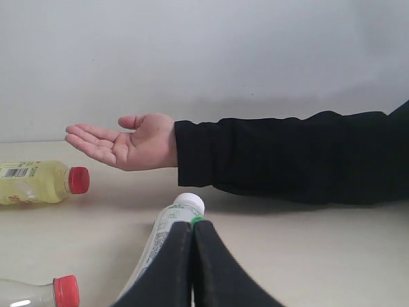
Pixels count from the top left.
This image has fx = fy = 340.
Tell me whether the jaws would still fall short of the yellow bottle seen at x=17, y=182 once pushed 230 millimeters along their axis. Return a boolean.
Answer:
True
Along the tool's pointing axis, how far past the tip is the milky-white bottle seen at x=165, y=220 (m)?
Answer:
0.213 meters
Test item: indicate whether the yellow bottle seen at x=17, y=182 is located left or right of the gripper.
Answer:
Left
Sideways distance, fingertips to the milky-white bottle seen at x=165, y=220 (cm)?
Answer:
Left by 2.4 centimeters
